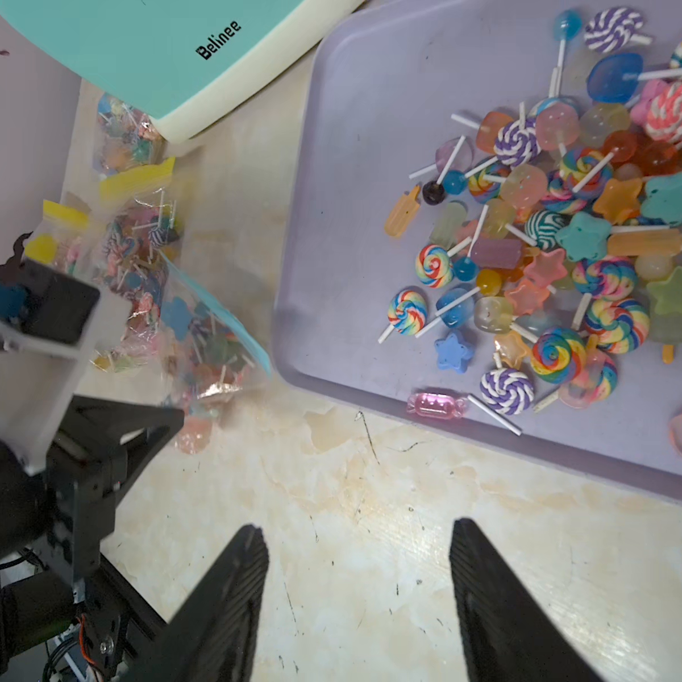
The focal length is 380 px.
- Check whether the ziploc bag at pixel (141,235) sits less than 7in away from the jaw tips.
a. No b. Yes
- a
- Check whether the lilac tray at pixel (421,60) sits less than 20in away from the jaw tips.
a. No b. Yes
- b
